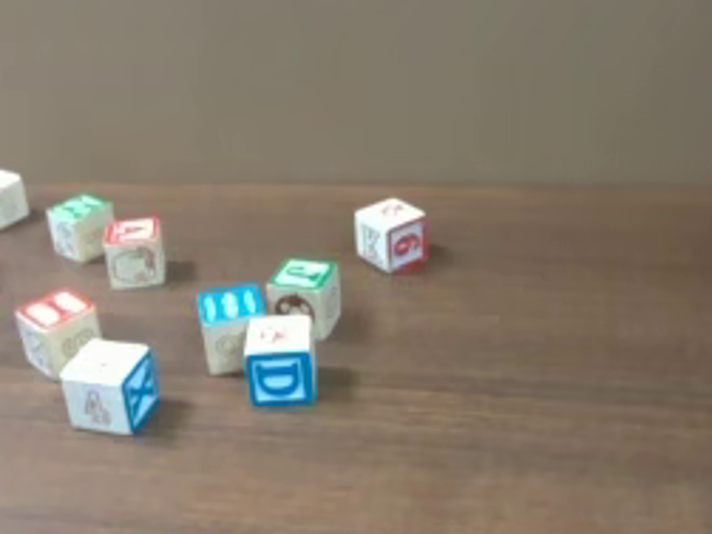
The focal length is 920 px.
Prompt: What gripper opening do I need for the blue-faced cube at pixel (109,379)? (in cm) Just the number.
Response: 4.0

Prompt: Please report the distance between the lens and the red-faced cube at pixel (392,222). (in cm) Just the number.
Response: 51.2

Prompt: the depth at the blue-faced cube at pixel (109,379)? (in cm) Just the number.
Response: 39.6

